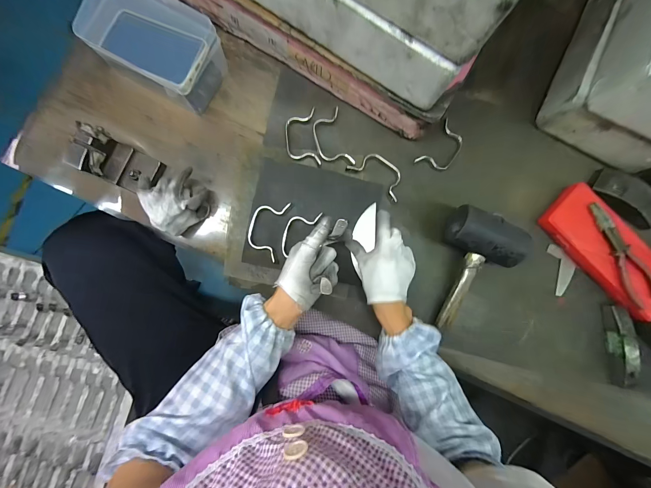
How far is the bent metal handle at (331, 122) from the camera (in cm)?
47.6
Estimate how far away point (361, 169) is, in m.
0.478
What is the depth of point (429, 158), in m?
0.486
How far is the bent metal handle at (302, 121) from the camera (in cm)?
47.2
